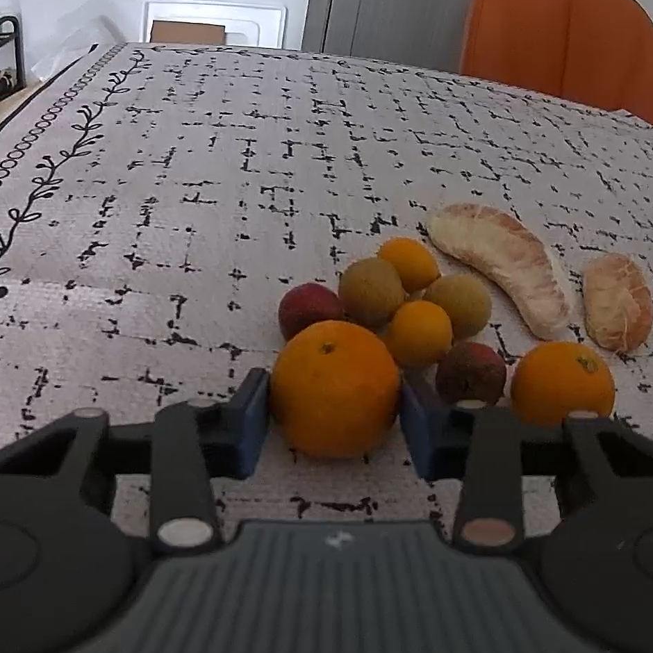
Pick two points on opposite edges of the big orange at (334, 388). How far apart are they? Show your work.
True size ~ 4.0 cm
Opposite edges: (334, 321), (334, 458)
Apparent size = 458 - 321 = 137 px
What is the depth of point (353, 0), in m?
1.548
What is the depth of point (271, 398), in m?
0.143
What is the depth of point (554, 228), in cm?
29.5
